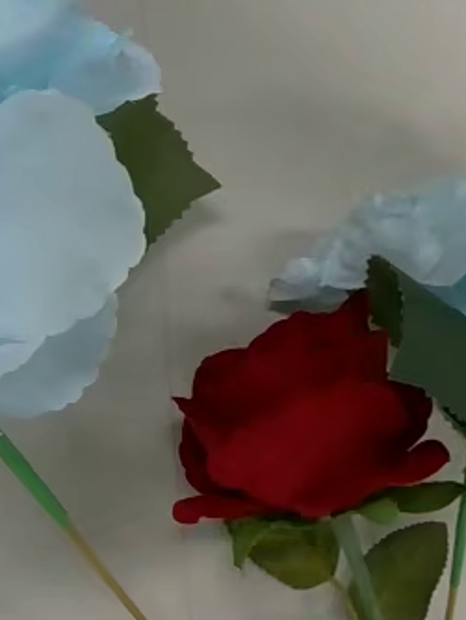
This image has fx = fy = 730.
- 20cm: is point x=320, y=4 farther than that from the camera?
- yep
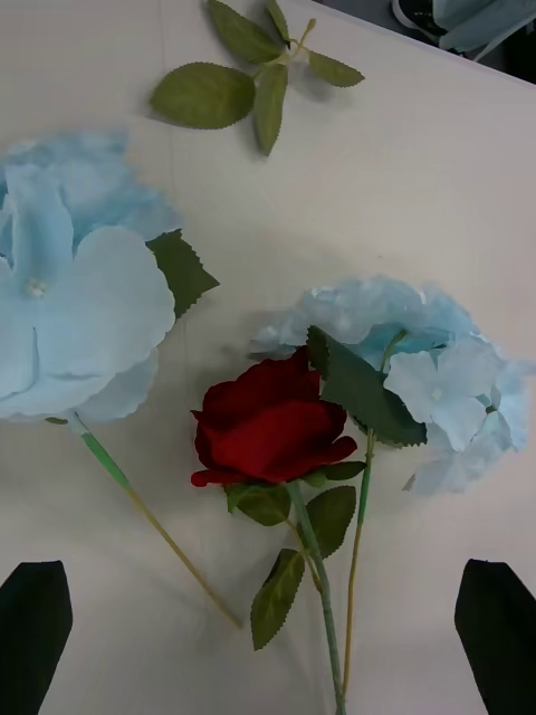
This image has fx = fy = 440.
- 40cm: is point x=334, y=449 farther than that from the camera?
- nope
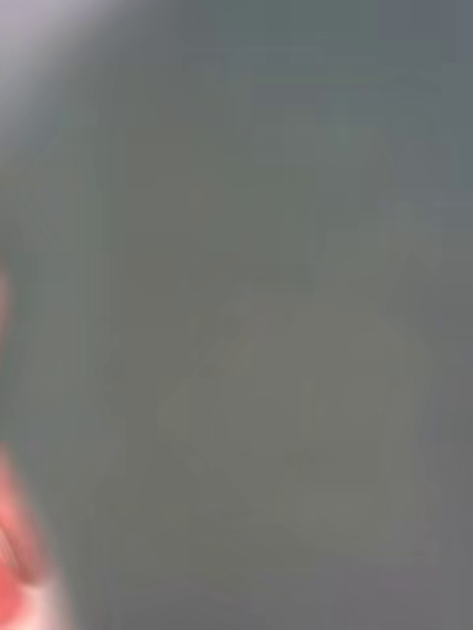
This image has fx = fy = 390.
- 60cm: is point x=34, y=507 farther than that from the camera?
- nope
